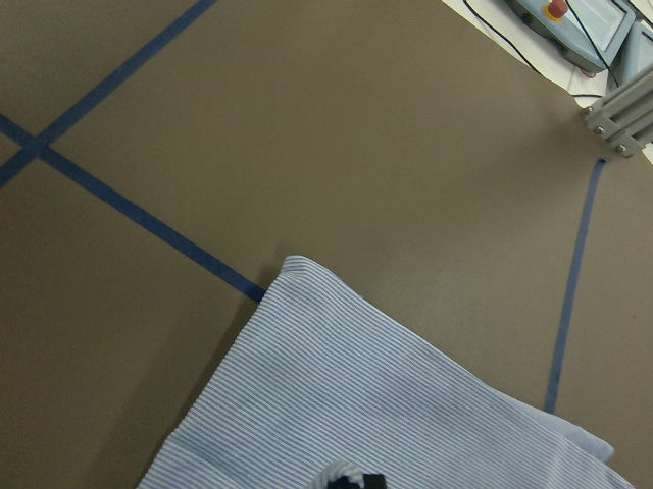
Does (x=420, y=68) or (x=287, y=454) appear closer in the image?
(x=287, y=454)

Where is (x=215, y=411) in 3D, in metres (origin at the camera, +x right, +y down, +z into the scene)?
(-0.063, 0.093, 0.269)

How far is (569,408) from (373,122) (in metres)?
0.280

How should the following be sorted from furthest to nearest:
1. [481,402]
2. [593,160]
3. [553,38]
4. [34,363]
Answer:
[553,38]
[593,160]
[481,402]
[34,363]

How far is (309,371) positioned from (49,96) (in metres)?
0.247

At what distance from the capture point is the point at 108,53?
339mm

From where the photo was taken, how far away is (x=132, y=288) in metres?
0.283

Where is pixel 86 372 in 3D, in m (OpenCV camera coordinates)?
(-0.131, 0.068, 0.258)

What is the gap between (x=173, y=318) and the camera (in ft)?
0.935

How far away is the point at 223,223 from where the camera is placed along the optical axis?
0.321 m

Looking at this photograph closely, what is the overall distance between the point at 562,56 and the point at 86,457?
841 mm

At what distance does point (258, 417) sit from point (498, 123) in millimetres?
365

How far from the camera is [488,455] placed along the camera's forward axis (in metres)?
0.323

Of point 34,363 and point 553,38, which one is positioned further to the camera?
point 553,38

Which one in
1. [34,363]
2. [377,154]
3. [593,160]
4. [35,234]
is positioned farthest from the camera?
[593,160]

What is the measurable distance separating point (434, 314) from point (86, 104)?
285 millimetres

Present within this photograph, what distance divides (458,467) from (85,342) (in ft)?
0.800

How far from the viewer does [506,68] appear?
0.515 m

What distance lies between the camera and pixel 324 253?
13.45 inches

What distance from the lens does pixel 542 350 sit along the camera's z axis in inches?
15.05

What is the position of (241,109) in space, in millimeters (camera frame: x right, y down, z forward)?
(-66, -106, 363)

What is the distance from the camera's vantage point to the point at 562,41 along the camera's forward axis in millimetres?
739

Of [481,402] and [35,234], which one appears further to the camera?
[481,402]
